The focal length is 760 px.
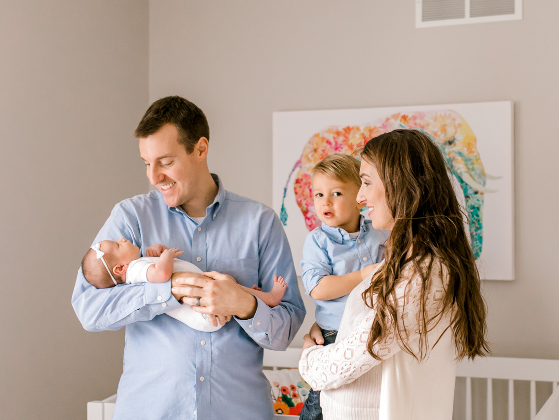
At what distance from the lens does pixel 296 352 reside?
284cm

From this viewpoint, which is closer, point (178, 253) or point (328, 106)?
point (178, 253)

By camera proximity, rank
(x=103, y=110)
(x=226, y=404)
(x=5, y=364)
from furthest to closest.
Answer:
(x=103, y=110) → (x=5, y=364) → (x=226, y=404)

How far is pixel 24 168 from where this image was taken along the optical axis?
2757mm

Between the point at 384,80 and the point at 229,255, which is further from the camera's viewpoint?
the point at 384,80

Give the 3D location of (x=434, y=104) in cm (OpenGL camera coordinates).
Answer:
(59, 40, -287)

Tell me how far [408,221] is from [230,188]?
187 cm

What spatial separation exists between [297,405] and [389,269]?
147 centimetres

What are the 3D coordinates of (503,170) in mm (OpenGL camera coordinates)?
(814, 143, -2727)

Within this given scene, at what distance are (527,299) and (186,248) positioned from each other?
148cm

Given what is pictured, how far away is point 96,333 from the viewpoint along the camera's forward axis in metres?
3.16

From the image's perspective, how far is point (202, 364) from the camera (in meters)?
1.69

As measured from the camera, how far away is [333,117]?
3.03 meters

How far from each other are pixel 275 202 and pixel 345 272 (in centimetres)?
115

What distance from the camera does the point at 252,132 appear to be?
322 centimetres

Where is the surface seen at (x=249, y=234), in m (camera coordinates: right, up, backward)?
(-0.07, -0.06, -1.80)

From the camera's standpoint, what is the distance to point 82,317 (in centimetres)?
170

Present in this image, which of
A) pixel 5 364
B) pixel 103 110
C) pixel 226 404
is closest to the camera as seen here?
pixel 226 404

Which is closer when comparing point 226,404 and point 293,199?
point 226,404

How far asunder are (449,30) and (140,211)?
1589 mm

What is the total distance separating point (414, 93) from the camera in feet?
9.54

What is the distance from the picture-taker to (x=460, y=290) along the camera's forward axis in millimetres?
1434

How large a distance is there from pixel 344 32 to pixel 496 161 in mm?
808
